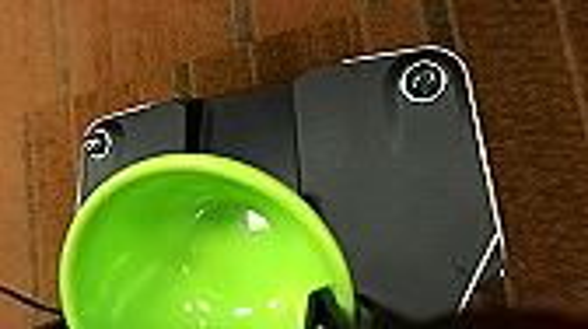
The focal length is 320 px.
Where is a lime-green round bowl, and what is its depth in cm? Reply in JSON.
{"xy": [201, 250], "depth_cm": 15.9}
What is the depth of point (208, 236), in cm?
15.9
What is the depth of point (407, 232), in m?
0.42
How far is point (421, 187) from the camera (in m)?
0.41
